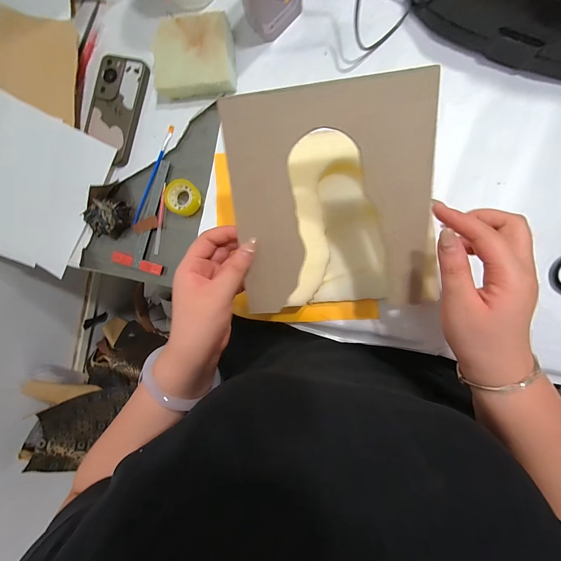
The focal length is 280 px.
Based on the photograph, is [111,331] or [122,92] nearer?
[122,92]

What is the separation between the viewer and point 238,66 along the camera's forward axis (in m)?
0.40

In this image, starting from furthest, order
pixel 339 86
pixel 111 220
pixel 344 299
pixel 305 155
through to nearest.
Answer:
pixel 111 220 > pixel 344 299 > pixel 305 155 > pixel 339 86

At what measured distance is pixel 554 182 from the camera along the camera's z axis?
34.8 cm

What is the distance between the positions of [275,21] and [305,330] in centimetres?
43.5

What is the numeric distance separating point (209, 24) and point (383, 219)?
38.0 cm

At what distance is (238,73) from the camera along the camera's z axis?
39.9 cm

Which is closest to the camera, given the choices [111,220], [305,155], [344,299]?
[305,155]

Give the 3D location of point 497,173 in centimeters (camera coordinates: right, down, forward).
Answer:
(27.9, -13.8, 35.5)

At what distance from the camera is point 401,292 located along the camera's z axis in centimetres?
28.2

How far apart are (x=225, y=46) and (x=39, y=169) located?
423 mm

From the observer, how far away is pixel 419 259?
274 mm

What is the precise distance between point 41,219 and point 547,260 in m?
0.84

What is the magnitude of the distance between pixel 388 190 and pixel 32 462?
1.01 metres

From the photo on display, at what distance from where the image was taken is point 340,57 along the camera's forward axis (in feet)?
1.26

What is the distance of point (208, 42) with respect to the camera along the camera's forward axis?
1.259 feet

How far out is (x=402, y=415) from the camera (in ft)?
0.72

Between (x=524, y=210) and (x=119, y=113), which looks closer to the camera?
(x=524, y=210)

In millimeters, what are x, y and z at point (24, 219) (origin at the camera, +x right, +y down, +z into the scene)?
(-478, -115, 515)

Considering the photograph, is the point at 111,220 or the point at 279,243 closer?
the point at 279,243

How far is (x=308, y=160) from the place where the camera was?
13.04 inches

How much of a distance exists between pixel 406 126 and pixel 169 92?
0.36m

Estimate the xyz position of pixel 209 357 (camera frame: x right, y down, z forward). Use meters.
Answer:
(-0.072, 0.078, 0.279)
